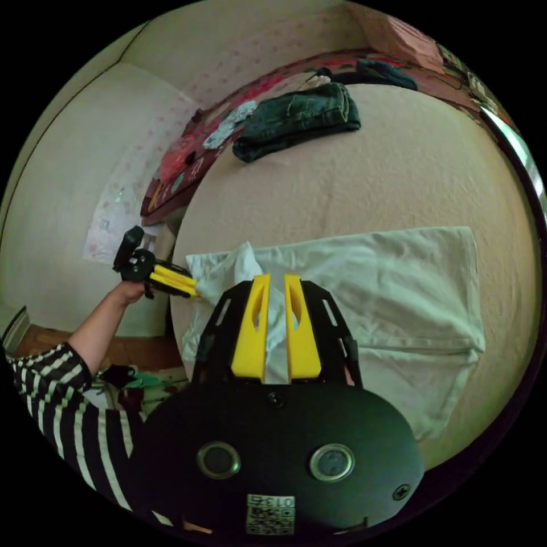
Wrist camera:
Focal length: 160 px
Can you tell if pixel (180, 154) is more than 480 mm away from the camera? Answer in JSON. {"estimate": true}
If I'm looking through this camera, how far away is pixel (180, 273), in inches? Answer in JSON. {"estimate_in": 11.1}
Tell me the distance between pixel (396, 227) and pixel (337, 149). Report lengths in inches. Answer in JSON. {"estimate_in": 6.6}
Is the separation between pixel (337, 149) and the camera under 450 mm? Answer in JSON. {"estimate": true}
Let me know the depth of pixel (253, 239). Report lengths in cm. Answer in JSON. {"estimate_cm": 25.8}
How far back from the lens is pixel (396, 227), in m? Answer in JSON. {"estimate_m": 0.147}
